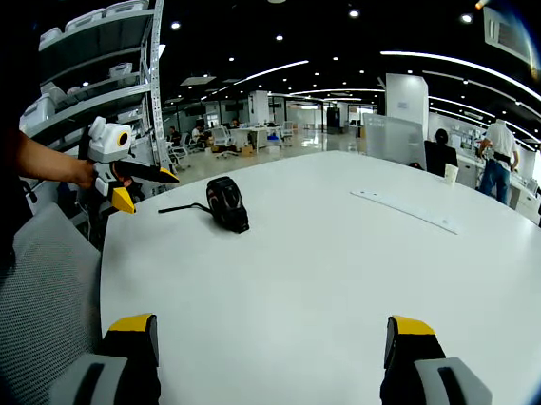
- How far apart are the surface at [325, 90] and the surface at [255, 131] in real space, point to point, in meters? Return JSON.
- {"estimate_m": 2.82}
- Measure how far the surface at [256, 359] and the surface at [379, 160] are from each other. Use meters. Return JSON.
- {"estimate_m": 1.02}
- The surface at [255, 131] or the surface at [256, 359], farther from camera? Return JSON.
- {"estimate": "surface at [255, 131]"}
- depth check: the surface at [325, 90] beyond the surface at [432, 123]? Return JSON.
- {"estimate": true}
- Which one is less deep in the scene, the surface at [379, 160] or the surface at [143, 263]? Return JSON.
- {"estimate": "surface at [143, 263]"}
